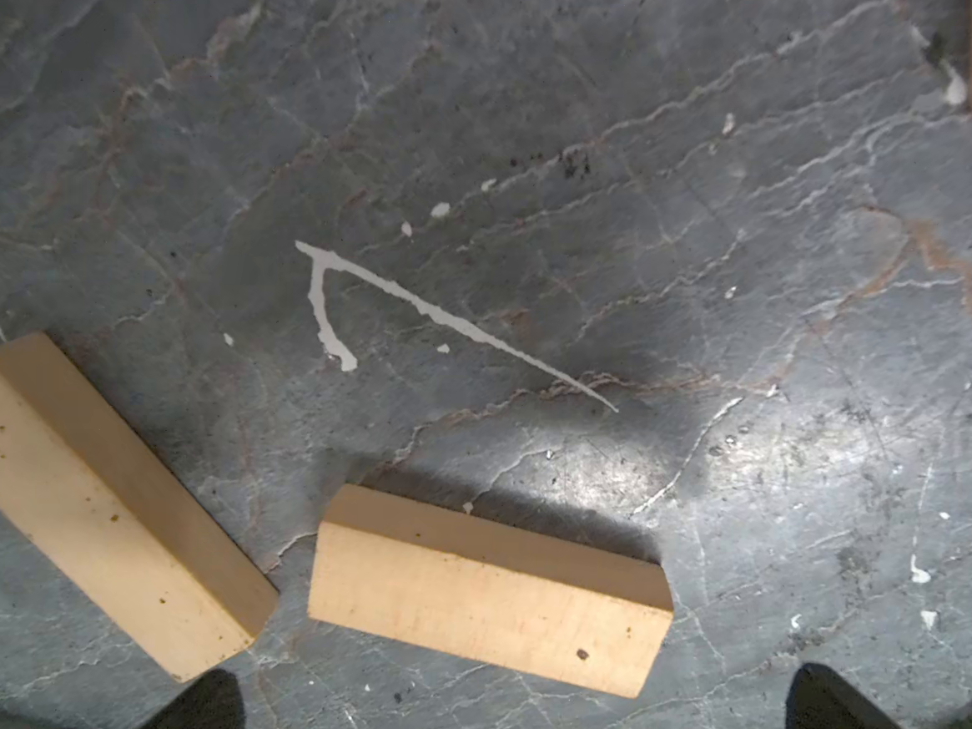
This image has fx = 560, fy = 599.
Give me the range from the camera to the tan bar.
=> 118 mm
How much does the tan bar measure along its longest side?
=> 75 mm
